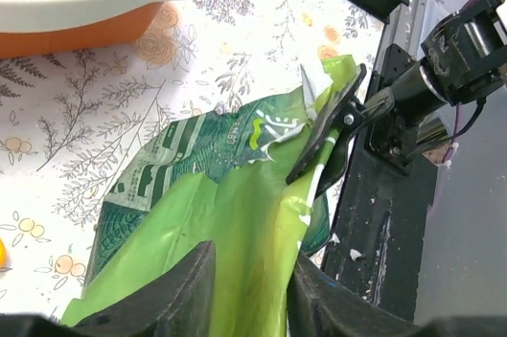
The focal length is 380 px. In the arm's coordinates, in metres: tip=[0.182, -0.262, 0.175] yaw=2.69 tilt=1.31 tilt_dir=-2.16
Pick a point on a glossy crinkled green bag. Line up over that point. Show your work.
Glossy crinkled green bag: at (243, 208)
Going straight down, the gripper lands at: (248, 251)
Offset right in the picture ~ 0.004 m
Offset up in the picture ~ 0.025 m
Picture right, in the arm's axes = (cos(yaw), sin(yaw)) = (cos(2.69), sin(2.69)) = (-0.900, 0.436)
Picture up, in the arm's axes = (-sin(yaw), cos(yaw)) = (-0.436, -0.900)
Move = offset right * picture right + offset up * picture up = 0.004 * (-0.900, 0.436) + 0.025 * (-0.436, -0.900) = (-0.015, -0.021) m
Target = tip + move = (0.182, -0.262) + (-0.015, -0.021) = (0.167, -0.283) m
Length of the move = sqrt((-0.015)**2 + (-0.021)**2) = 0.026 m
Already lined up (within 0.02 m)? 0.026 >= 0.02, so no
